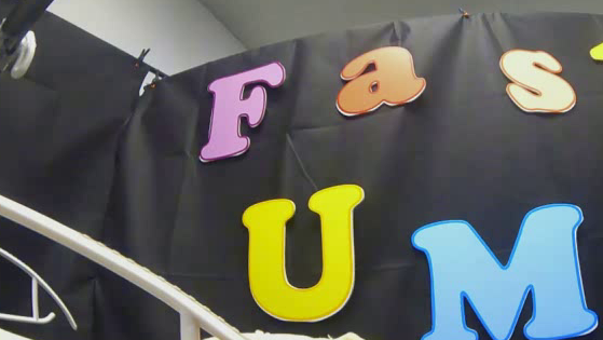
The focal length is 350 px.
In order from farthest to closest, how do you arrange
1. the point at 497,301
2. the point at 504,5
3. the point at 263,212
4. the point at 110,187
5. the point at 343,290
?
the point at 504,5 > the point at 110,187 > the point at 263,212 > the point at 343,290 > the point at 497,301

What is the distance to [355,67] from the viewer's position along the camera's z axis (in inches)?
34.14

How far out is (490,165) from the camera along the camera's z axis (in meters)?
0.618

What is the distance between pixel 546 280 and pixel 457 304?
177 millimetres

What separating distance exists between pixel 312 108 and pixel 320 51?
0.240m

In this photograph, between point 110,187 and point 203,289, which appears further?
point 110,187

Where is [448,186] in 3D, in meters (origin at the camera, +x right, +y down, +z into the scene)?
(0.288, 0.033, 0.633)

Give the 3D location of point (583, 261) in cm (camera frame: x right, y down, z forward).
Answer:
(50.9, 18.1, 45.0)

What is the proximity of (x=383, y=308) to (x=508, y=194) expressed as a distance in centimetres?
35.1

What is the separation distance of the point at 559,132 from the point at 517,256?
334mm

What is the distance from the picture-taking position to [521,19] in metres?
0.763

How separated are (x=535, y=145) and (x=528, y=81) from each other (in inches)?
8.25

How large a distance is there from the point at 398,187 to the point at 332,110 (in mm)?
287

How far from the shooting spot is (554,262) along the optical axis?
0.475m

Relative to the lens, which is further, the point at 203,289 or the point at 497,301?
the point at 203,289

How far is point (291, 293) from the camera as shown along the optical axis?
0.640 metres

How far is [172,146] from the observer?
101.2 cm

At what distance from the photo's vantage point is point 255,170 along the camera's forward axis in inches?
32.95

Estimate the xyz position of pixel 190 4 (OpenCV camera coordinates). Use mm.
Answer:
(-897, -1386, 2183)

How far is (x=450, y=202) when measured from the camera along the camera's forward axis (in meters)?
0.616

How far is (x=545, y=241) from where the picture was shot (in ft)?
1.649

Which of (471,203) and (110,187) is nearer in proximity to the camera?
(471,203)

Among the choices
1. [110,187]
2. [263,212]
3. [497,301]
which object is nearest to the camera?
[497,301]
